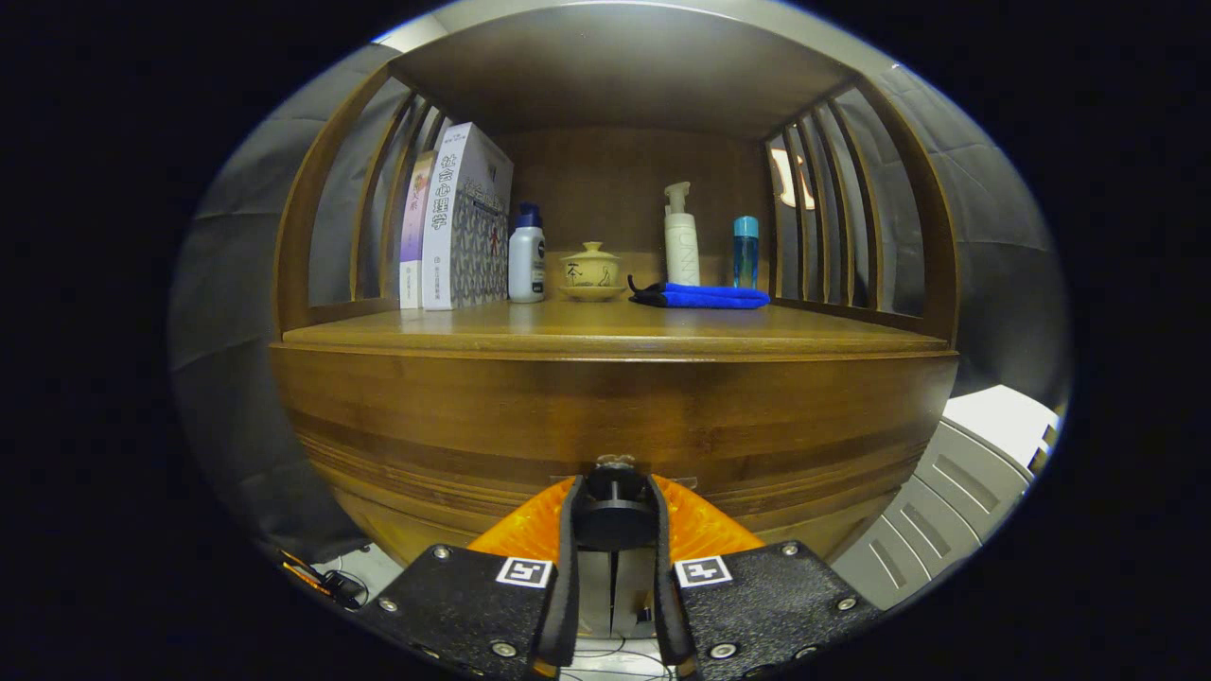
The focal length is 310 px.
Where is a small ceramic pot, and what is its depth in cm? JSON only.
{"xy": [590, 268], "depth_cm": 34.9}
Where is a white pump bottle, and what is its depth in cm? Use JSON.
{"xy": [678, 220], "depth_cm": 37.2}
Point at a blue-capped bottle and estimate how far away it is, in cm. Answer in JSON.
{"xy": [745, 223], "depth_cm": 35.3}
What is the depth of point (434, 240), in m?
0.253
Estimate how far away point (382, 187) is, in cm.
22.5
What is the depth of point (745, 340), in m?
0.132
